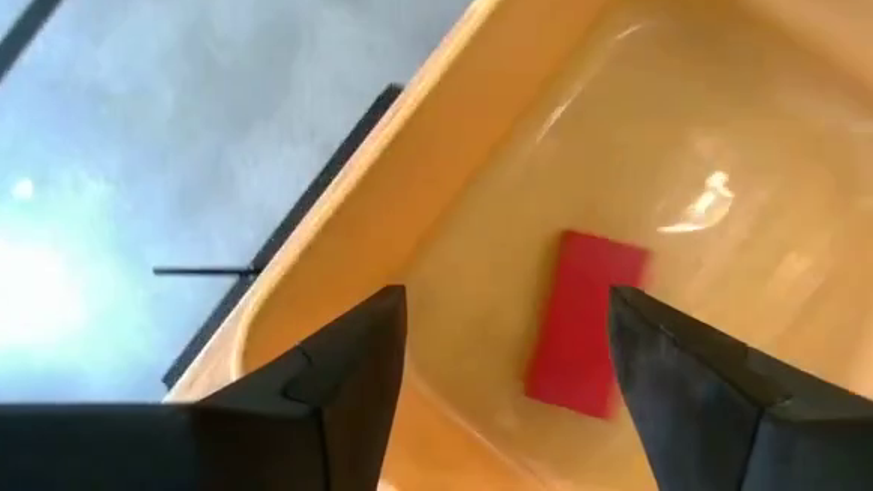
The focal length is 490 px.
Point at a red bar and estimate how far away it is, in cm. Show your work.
Pixel: (585, 322)
Endpoints: (566, 406), (608, 239)
Apparent span = sqrt((608 - 566)**2 + (406 - 239)**2) = 172 px
Real span ~ 6.0 cm
Depth = focal length * real span / apparent span = 490 * 6.0 / 172 = 17.1 cm
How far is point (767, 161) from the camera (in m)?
0.168
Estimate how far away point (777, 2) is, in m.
0.162
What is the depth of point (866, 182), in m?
0.164
